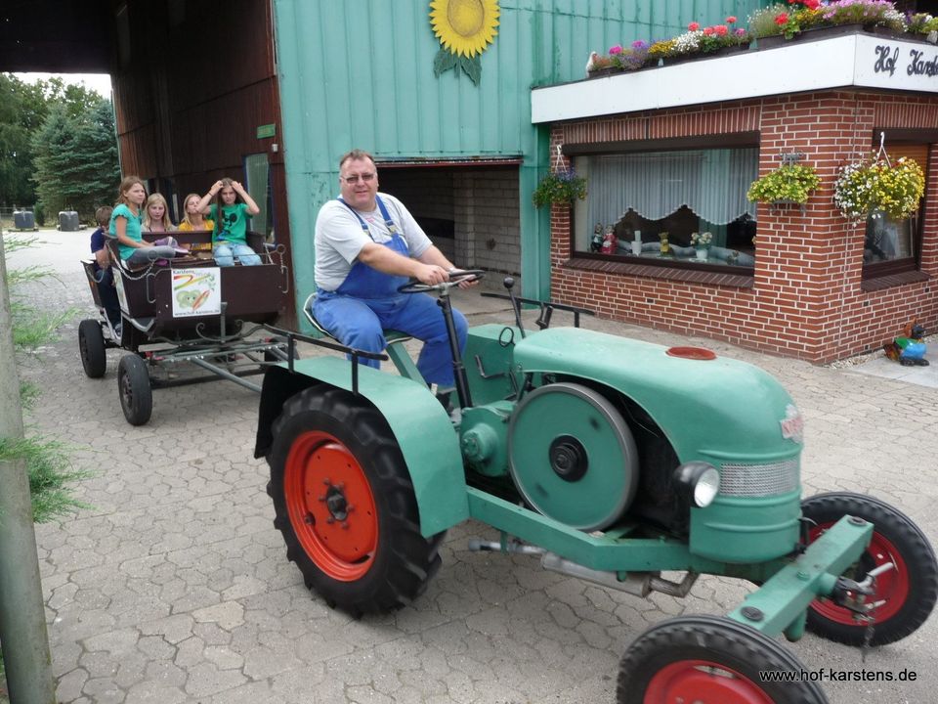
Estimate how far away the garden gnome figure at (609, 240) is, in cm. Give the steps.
Endpoints: (613, 225), (608, 254)
Real size ≈ 35.6 cm
Size in pixels = √((613 - 608)² + (254 - 225)²) = 29 px
Focal length ≈ 790 px
Depth = focal length · real size / size in pixels = 790 · 35.6 / 29 = 969.8 cm
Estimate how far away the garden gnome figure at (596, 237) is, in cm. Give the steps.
Endpoints: (599, 222), (595, 252)
Real size ≈ 37.0 cm
Size in pixels = √((599 - 595)² + (252 - 222)²) = 30 px
Depth = focal length · real size / size in pixels = 790 · 37.0 / 30 = 974.3 cm
